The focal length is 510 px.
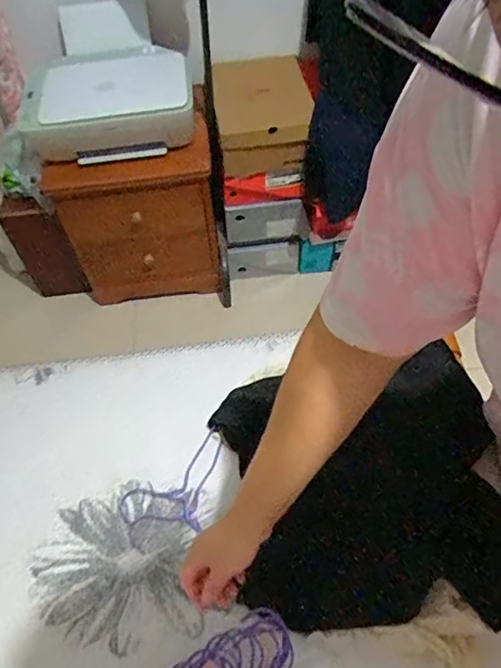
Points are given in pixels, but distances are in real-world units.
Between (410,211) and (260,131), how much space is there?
1082 mm

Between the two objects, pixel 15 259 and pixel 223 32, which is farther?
pixel 15 259

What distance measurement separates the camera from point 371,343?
0.427 m

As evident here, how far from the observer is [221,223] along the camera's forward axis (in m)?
1.448

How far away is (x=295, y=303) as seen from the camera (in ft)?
5.441

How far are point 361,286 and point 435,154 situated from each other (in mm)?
128

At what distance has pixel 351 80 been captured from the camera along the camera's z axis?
1.270 metres

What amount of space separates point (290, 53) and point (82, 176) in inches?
23.91

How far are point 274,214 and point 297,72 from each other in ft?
1.191

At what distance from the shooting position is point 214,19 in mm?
1082

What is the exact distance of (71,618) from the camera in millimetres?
715

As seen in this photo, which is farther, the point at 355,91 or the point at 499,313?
the point at 355,91

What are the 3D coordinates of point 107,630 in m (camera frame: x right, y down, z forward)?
(-0.203, 0.419, 0.707)

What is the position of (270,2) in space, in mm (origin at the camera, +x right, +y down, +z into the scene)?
(44, -754, 1182)

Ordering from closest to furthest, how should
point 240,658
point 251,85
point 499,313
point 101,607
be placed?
point 499,313, point 240,658, point 101,607, point 251,85

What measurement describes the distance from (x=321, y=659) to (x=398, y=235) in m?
0.574

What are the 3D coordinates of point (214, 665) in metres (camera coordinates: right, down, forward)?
(-0.046, 0.421, 0.641)

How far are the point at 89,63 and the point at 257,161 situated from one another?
1.501ft

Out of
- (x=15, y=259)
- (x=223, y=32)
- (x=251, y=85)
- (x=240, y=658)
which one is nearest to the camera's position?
(x=240, y=658)

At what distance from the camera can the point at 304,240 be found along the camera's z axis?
59.70 inches

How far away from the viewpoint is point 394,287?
389mm

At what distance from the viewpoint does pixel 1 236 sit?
4.876ft

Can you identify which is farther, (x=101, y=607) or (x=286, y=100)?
(x=286, y=100)
